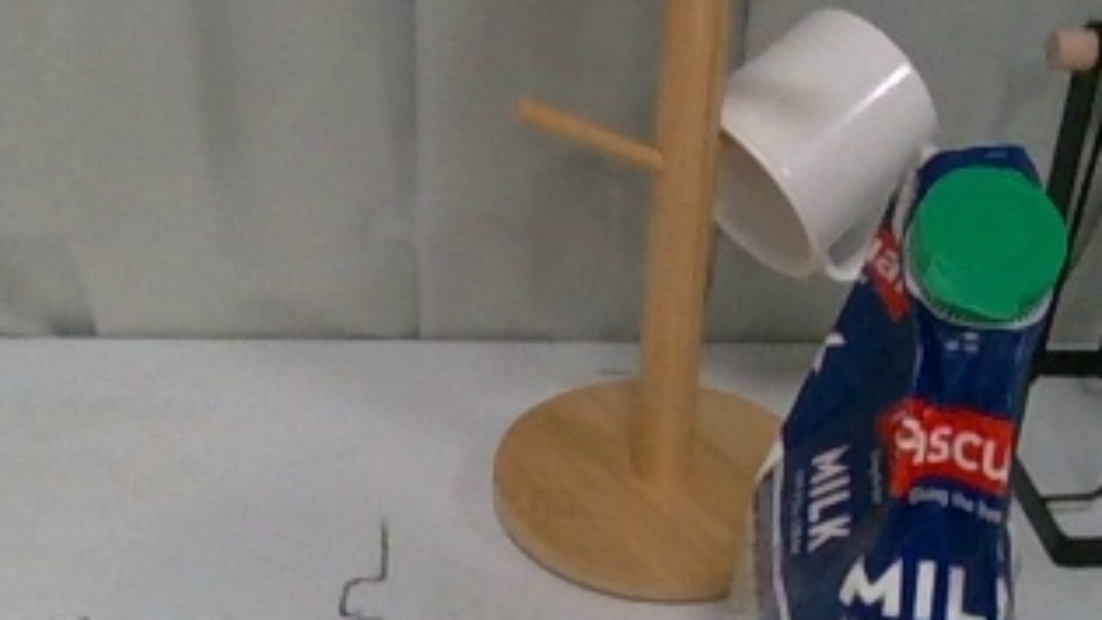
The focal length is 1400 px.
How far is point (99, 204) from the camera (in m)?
0.560
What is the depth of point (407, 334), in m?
0.617
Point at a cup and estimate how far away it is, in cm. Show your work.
Position in the image: (827, 113)
Edge pixels: (749, 255), (877, 30)
Apparent size = √((877 - 749)² + (255 - 30)²) = 259 px
Actual size ≈ 8.9 cm
Distance from the camera = focal length · actual size / apparent size = 1400 · 8.9 / 259 = 48.1 cm
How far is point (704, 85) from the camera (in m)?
0.431
